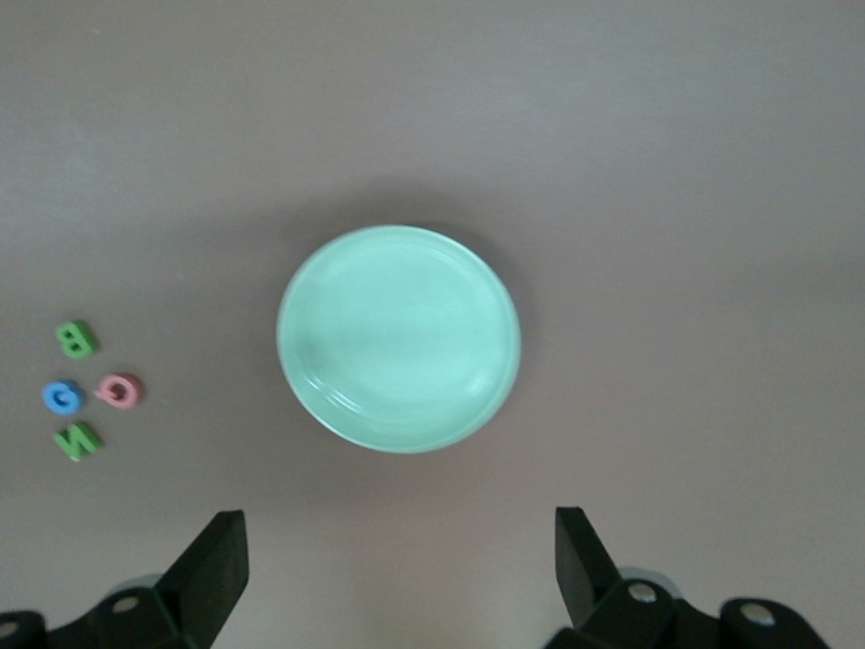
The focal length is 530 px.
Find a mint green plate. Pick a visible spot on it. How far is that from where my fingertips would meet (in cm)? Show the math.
Where the fingertips would meet: pixel (401, 517), depth ≈ 16.4 cm
Mint green plate: pixel (398, 327), depth ≈ 45.1 cm
Forward = object depth - fingertip depth = 45.1 - 16.4 = 28.7 cm
Right of the fingertips ≈ -2.1 cm
Down from the fingertips ≈ -5.9 cm
Distance = √(forward² + right² + down²) = √(28.7² + (-2.1)² + (-5.9)²) = 29.4 cm
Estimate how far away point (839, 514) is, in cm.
49.7
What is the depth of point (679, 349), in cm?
45.2
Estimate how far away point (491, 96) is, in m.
0.396
